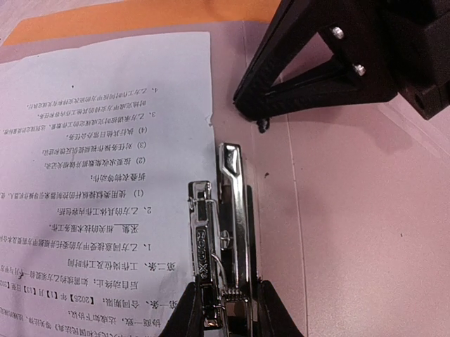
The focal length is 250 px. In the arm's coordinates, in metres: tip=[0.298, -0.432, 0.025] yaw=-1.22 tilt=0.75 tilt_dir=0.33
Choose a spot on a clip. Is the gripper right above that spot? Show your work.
Clip: at (229, 295)
Where the gripper would land: (228, 291)
Gap right in the image ~ 0.001 m
Gap up in the image ~ -0.001 m
Image right, in the arm's axes = (cos(yaw), sin(yaw)) = (cos(-1.22), sin(-1.22)) = (0.344, -0.939)
Image up, in the arm's axes = (-sin(yaw), cos(yaw)) = (0.939, 0.344)
Move = gap right * image right + gap up * image up = 0.001 * (0.344, -0.939) + (-0.001) * (0.939, 0.344) = (-0.001, -0.001) m
Goal = tip + move = (0.298, -0.432) + (-0.001, -0.001) = (0.297, -0.433) m
Length of the move = sqrt((-0.001)**2 + (-0.001)**2) = 0.001 m
Lined up (within 0.02 m)? 0.001 < 0.02, so yes
